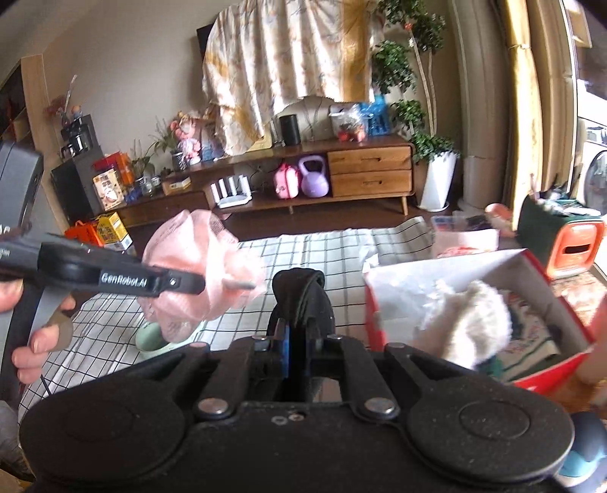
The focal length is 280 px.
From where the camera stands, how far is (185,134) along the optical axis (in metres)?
1.788

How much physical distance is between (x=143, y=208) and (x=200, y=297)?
2021mm

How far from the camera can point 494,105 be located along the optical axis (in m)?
1.113

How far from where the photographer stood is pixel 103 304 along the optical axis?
587mm

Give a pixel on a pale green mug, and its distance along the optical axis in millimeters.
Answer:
[152,339], 402 millimeters

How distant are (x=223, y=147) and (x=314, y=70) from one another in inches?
30.97

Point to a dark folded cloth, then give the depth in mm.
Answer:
[302,300], 135 mm

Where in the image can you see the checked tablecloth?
[323, 250]

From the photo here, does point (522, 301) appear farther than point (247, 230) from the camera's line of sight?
No

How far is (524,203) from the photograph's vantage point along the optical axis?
42.2 centimetres

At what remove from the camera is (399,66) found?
4.068ft

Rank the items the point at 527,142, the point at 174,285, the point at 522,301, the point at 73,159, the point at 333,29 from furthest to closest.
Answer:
the point at 73,159, the point at 333,29, the point at 527,142, the point at 522,301, the point at 174,285

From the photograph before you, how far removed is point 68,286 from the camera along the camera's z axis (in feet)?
0.376

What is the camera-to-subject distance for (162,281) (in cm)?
17.2

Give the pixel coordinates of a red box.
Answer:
(569, 322)

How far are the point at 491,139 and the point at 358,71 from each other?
891 millimetres

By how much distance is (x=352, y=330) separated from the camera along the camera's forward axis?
16.56 inches

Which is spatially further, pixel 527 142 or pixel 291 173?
pixel 291 173

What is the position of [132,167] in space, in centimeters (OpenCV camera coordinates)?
(-140.2, -77.1, 202.0)

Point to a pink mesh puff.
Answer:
(188,245)

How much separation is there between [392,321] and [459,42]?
5.504ft

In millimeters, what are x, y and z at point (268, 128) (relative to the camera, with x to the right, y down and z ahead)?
(-201, -869, 1748)
